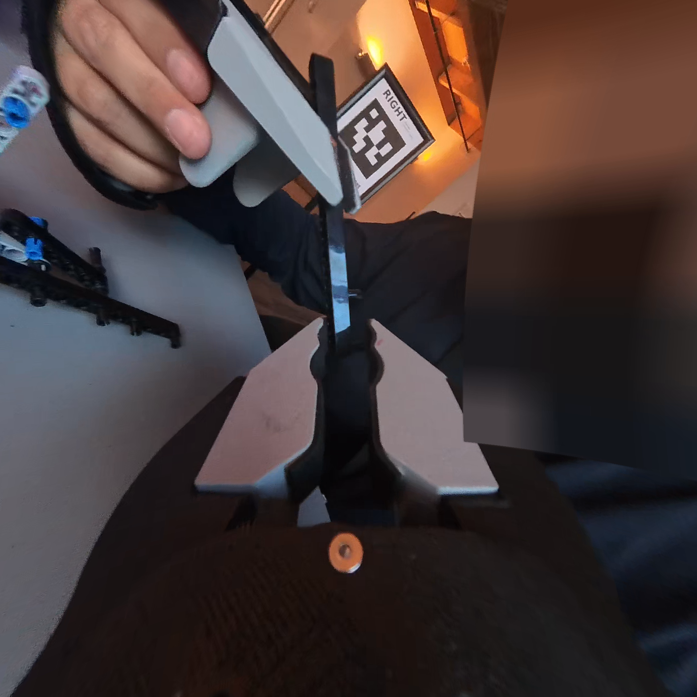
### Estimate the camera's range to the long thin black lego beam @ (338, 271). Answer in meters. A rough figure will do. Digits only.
0.12

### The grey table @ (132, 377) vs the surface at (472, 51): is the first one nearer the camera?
Yes.

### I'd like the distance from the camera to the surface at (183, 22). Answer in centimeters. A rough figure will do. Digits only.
10

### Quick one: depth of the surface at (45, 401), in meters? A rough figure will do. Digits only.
0.12

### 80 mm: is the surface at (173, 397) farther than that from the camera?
Yes.

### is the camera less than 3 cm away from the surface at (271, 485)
No.

